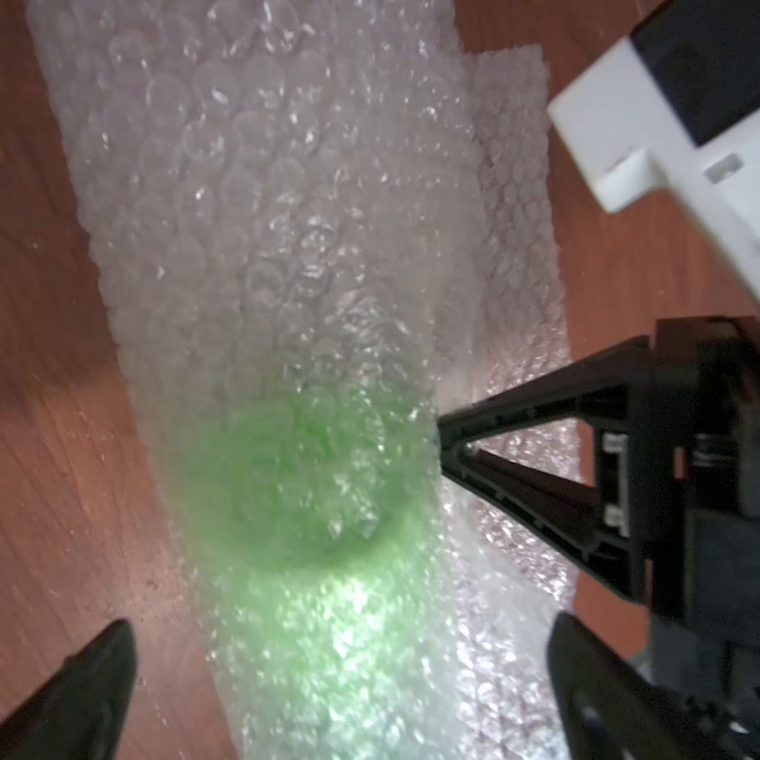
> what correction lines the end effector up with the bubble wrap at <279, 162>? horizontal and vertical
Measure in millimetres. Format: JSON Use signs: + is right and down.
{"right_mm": -17, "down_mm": -83}
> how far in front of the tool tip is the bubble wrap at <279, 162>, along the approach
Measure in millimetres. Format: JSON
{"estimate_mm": 60}
